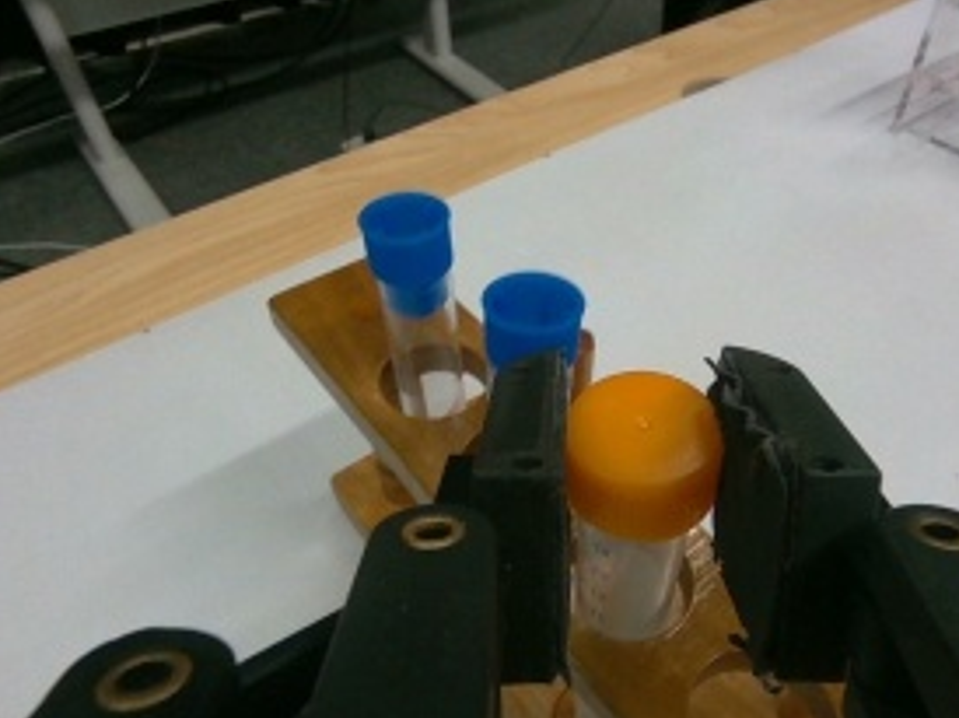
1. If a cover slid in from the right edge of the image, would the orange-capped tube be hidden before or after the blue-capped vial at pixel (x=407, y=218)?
before
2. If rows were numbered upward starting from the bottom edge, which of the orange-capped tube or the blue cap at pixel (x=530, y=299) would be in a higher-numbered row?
the blue cap
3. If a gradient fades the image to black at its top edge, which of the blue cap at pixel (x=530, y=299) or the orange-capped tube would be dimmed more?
the blue cap
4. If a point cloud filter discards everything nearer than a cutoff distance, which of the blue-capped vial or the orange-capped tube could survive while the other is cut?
the blue-capped vial
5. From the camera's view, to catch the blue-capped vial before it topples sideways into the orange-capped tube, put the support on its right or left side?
right
